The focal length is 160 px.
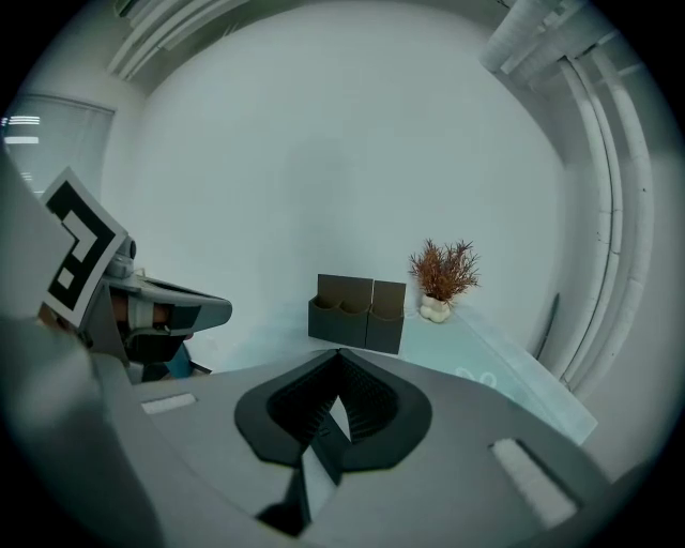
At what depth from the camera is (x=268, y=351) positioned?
360 mm

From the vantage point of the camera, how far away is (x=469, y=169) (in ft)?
1.504

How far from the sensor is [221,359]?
33.61 inches

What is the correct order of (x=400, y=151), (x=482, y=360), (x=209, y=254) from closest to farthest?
(x=482, y=360), (x=400, y=151), (x=209, y=254)

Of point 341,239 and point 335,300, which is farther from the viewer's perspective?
point 341,239

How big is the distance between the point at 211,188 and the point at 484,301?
1.339 metres

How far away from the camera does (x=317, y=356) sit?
9.4 centimetres

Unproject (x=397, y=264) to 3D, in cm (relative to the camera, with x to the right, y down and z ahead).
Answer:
(20.3, -2.7, 57.9)

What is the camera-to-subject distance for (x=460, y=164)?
46.0 centimetres

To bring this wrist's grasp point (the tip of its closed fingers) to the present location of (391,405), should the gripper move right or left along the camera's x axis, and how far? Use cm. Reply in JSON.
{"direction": "right", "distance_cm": 2.7}

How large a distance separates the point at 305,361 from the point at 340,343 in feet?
1.111

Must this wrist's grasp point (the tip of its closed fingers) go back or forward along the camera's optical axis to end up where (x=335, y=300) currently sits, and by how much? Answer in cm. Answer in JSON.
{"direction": "forward", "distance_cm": 33.9}

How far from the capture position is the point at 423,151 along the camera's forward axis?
0.472m

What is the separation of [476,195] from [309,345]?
0.770 meters

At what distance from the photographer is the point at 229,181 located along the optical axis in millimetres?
581

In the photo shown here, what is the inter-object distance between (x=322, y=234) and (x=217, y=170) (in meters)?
0.609

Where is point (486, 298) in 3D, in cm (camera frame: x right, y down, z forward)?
(61.8, 11.1, 55.7)

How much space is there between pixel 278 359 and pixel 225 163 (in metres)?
0.830

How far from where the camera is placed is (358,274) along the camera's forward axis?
0.608 metres

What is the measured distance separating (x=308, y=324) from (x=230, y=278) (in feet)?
1.739

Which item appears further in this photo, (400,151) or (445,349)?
(400,151)

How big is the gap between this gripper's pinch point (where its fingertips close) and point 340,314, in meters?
0.291

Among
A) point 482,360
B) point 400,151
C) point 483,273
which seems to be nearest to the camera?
point 482,360

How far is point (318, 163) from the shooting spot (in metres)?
0.532

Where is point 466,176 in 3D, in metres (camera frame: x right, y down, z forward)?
(0.463, -0.361, 0.467)

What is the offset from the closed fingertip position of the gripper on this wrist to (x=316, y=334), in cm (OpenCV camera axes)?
(-6.4, 11.6, 31.5)

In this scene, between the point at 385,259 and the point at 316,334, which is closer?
the point at 316,334
